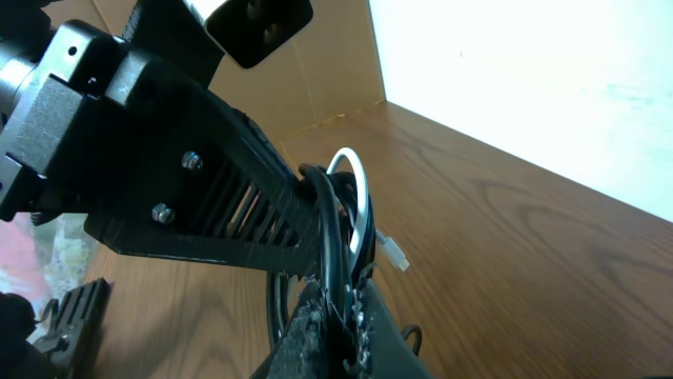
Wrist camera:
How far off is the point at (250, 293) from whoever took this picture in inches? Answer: 19.1
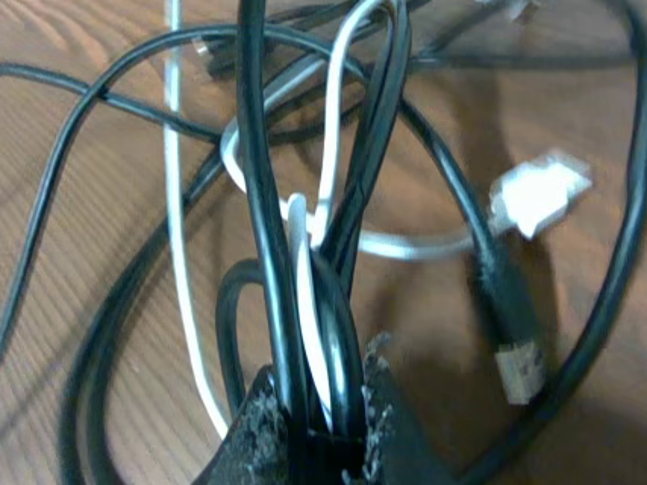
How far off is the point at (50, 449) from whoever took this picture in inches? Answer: 6.1
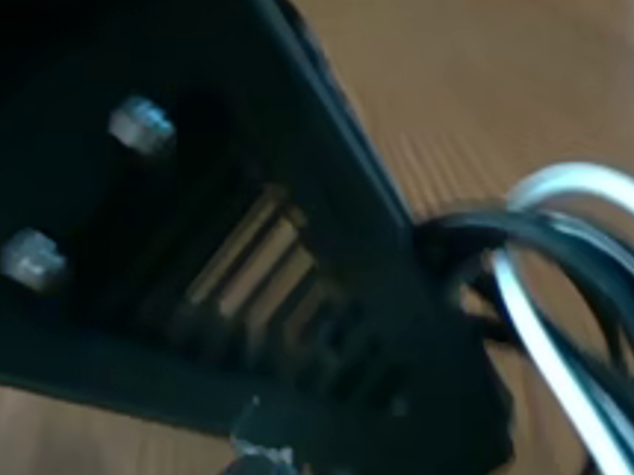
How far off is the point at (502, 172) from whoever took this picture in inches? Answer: 25.0
